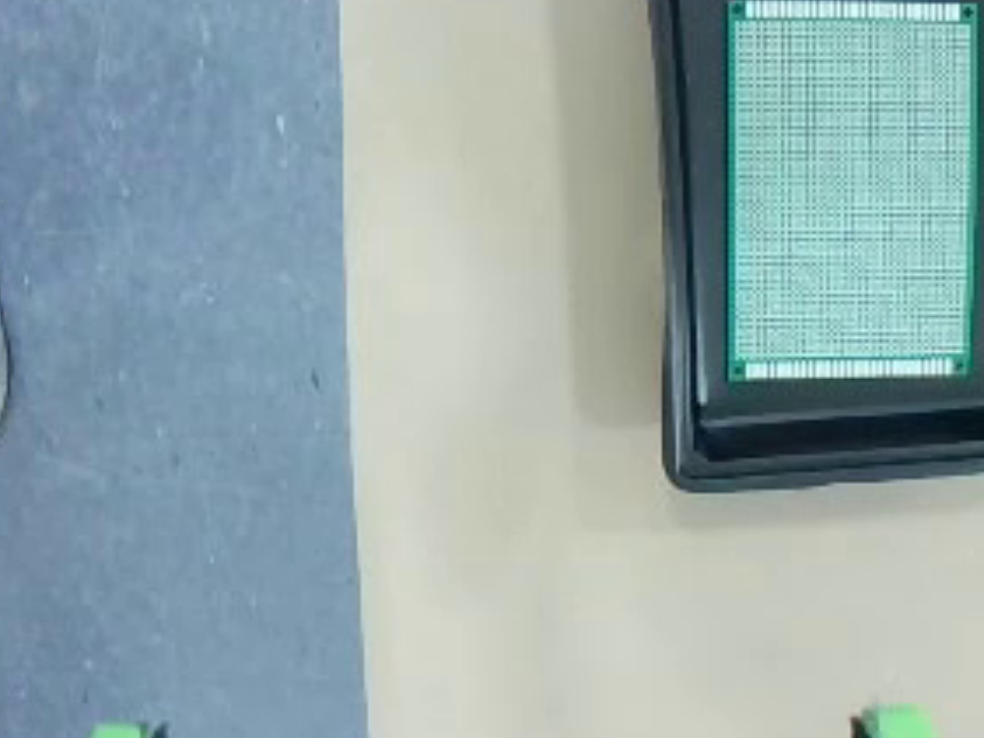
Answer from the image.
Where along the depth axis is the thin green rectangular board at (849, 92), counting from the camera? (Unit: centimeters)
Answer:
In this image, the depth of the thin green rectangular board at (849, 92) is roughly 37.6 centimeters.
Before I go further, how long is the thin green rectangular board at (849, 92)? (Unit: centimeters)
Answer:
Tip to tip, the thin green rectangular board at (849, 92) measures about 11.9 centimeters.
